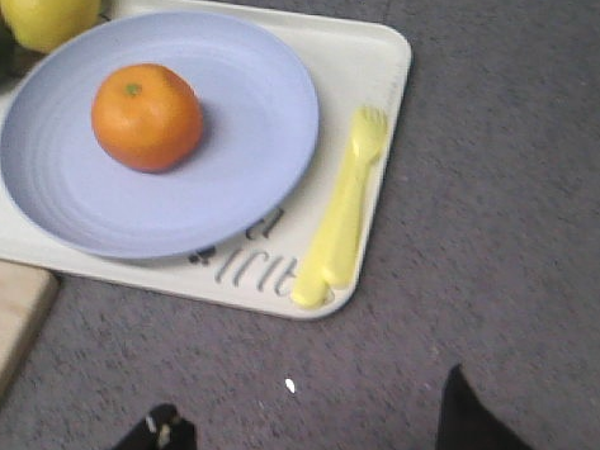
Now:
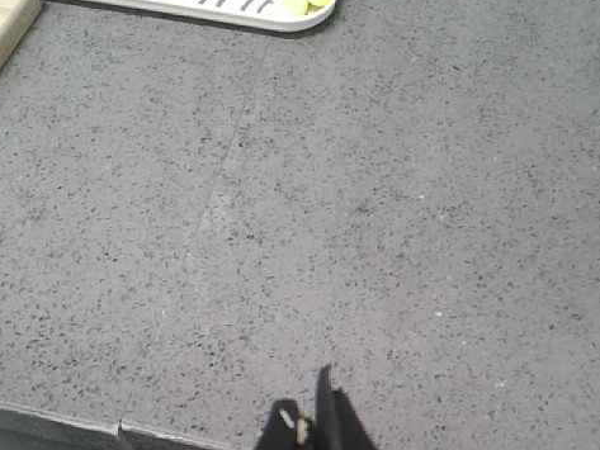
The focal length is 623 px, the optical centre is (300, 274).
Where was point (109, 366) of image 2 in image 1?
out of view
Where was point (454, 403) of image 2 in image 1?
out of view
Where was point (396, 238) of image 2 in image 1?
out of view
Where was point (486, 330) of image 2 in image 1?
out of view
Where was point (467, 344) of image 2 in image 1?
out of view
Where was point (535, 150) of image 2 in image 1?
out of view
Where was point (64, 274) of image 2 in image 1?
out of view
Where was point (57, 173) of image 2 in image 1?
out of view
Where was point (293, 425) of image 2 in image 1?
on the gripper
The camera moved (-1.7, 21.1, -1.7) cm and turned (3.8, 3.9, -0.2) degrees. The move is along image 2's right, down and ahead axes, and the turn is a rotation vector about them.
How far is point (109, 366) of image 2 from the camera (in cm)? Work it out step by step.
Same point in image 1: out of view, so can't triangulate
Depth ≈ 29.0 cm
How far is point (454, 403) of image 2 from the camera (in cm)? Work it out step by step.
Same point in image 1: out of view, so can't triangulate
Depth ≈ 28.5 cm
